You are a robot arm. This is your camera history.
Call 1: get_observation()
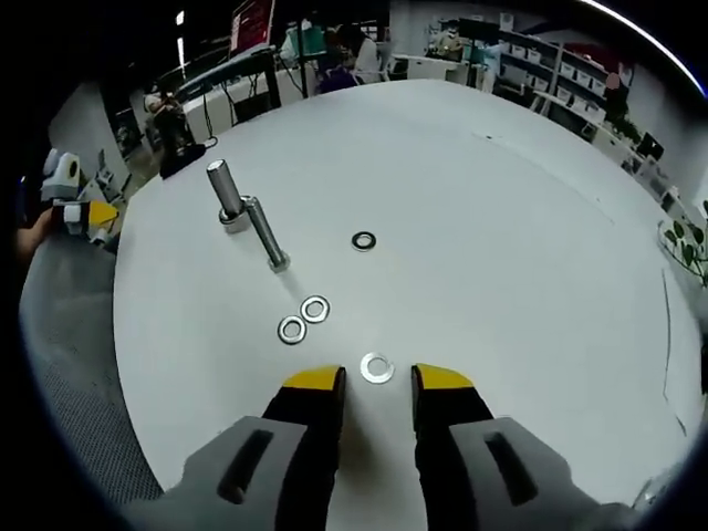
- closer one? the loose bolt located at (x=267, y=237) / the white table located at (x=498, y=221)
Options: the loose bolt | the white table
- the loose bolt
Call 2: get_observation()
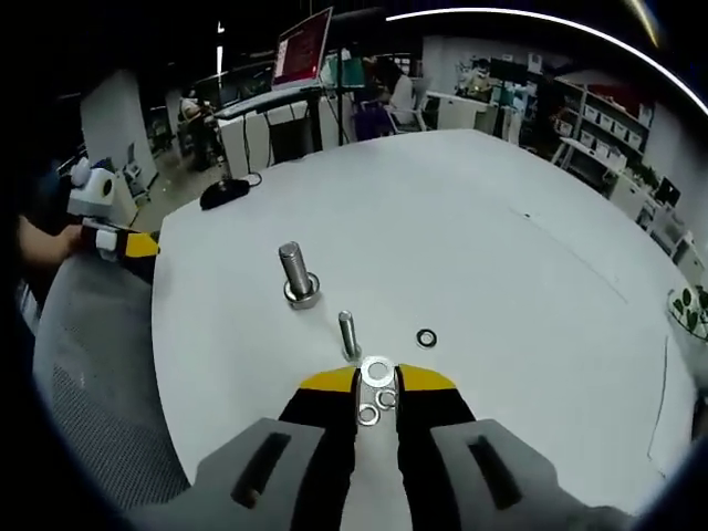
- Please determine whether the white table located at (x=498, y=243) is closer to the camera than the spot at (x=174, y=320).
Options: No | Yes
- No
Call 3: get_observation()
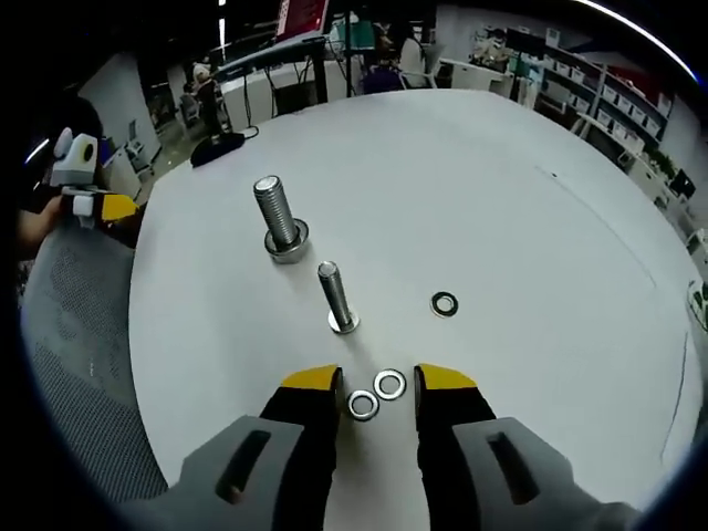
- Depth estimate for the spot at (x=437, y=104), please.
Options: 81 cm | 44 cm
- 44 cm
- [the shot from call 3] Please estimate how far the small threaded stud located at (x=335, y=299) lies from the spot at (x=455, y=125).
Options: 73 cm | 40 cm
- 40 cm
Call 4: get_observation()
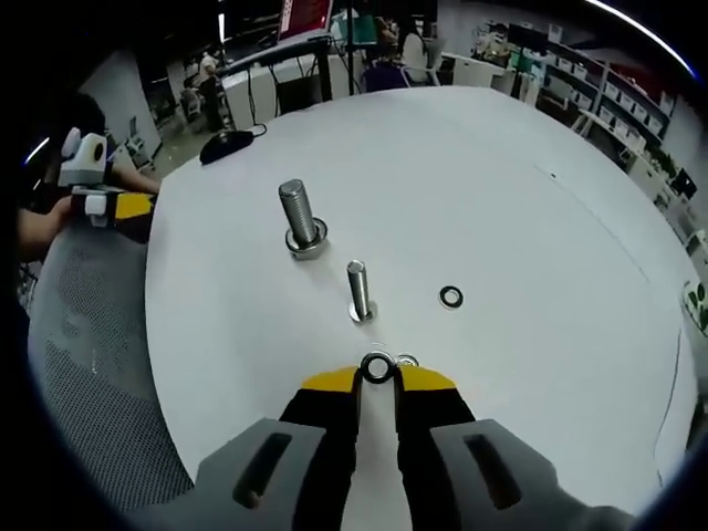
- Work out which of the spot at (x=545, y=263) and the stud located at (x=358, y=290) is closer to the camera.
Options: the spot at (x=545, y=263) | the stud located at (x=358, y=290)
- the stud located at (x=358, y=290)
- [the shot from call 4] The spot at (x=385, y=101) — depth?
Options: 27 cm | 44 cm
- 44 cm
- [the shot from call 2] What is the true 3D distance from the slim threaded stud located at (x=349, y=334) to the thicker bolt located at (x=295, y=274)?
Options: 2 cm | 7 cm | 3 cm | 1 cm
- 7 cm
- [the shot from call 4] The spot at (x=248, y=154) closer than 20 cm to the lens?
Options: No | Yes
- No
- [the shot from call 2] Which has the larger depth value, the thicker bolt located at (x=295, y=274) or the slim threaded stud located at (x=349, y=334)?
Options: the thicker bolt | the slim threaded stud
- the thicker bolt
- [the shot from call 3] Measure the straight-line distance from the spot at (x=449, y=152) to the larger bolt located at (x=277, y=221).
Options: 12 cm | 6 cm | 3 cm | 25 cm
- 25 cm
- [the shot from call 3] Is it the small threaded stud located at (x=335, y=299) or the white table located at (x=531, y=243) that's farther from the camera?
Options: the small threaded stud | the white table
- the white table
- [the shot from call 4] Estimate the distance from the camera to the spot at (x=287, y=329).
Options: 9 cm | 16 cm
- 16 cm
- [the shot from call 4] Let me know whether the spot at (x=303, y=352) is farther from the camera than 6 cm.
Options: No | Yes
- Yes
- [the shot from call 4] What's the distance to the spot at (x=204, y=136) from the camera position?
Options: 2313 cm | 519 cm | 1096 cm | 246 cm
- 246 cm
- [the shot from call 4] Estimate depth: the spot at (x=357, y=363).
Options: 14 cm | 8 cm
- 14 cm
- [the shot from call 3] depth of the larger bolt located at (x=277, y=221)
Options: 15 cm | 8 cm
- 15 cm
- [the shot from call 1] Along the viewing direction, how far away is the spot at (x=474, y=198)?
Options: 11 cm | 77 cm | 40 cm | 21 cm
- 21 cm
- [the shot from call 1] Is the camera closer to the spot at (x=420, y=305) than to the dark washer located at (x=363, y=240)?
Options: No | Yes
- Yes
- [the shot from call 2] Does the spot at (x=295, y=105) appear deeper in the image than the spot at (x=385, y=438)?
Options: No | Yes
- Yes
